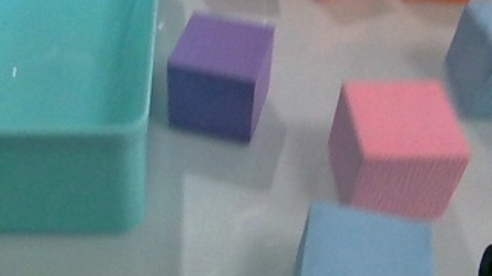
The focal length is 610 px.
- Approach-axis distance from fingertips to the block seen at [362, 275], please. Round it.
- 13 cm
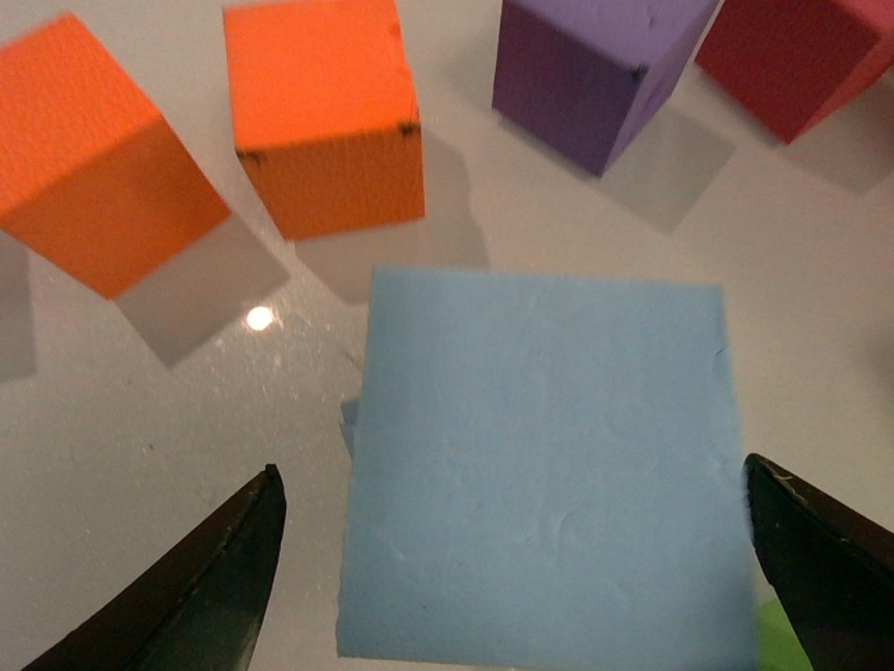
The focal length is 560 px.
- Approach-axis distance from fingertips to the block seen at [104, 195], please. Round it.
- 10 cm
